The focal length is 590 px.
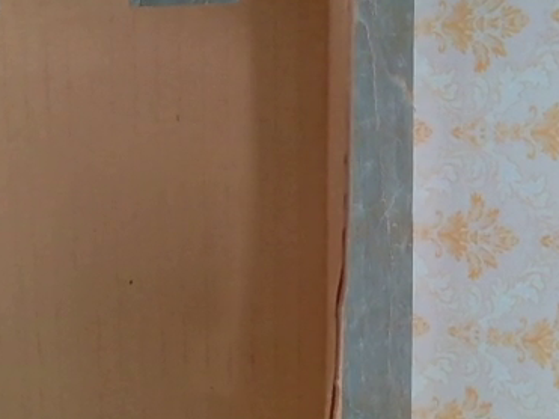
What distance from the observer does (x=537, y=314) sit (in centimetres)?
38.5

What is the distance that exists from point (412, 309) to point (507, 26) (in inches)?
7.79

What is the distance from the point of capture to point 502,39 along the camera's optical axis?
372 millimetres

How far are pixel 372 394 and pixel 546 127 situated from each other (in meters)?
0.202

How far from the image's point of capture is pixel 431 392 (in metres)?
0.435

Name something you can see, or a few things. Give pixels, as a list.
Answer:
- paper box [76,276]

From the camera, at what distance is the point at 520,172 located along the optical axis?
0.378 metres

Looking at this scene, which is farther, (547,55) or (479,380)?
(479,380)

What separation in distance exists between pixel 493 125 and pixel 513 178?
38 mm

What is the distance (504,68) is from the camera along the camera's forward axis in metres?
0.374

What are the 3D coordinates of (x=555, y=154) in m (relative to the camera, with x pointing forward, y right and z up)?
(0.364, 0.177, 0.036)

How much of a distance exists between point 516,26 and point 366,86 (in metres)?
0.122

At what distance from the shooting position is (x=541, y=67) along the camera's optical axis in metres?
0.362

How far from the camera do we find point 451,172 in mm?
402

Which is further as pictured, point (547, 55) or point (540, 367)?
point (540, 367)

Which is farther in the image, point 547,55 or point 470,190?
point 470,190

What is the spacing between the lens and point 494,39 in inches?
14.75

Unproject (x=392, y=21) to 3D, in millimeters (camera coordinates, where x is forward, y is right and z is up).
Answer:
(347, 67, 110)
